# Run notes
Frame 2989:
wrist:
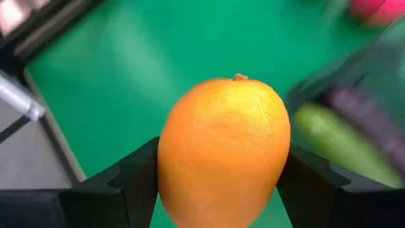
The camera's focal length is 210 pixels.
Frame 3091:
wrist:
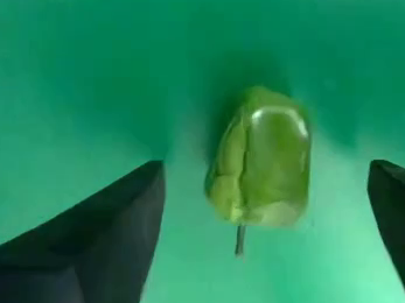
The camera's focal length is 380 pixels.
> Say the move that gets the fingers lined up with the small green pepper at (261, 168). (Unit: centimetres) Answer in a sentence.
The horizontal and vertical correction to target the small green pepper at (261, 168) is 1 cm to the left and 1 cm up.
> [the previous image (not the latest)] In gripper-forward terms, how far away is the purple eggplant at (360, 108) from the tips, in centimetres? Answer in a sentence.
Looking down the gripper's axis, the fingertips are behind the purple eggplant at (360, 108) by 13 cm.
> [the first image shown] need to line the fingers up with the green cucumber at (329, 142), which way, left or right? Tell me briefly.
The green cucumber at (329, 142) lies to the gripper's right.
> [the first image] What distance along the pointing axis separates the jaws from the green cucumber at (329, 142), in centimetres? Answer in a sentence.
Along the tool axis, the green cucumber at (329, 142) sits beyond the tool tip by 11 cm.
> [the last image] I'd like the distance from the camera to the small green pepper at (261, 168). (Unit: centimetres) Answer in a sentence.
The small green pepper at (261, 168) sits 10 cm from the camera.
